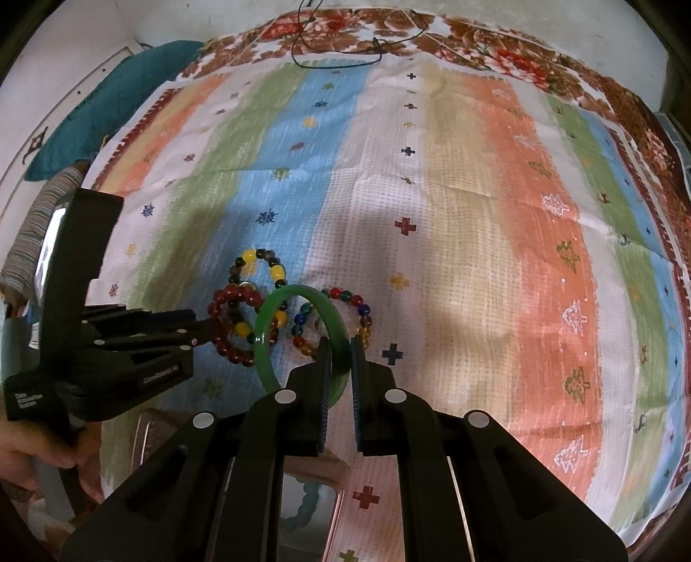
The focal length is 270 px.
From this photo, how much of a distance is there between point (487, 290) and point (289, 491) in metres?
0.227

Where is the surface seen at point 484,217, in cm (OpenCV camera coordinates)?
(13.8, -6.4, 23.1)

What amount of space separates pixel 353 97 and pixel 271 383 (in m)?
0.401

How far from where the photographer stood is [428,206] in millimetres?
240

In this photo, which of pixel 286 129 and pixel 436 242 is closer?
pixel 436 242

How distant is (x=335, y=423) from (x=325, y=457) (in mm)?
27

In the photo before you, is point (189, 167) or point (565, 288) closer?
point (565, 288)

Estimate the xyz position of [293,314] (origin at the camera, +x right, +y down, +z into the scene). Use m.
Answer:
(-0.042, 0.026, 0.215)

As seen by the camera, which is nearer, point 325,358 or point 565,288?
point 325,358

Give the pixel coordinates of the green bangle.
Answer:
[263, 341]

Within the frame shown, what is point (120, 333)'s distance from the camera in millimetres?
136

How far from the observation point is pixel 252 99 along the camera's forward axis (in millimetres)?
372

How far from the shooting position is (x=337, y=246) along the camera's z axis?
0.233 metres

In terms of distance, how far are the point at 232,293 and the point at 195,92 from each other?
0.583 metres

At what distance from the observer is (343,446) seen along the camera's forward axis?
0.170 meters

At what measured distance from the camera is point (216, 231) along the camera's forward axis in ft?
0.849

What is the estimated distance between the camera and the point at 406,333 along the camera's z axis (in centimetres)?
19.6

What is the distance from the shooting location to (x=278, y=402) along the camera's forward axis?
0.243 ft
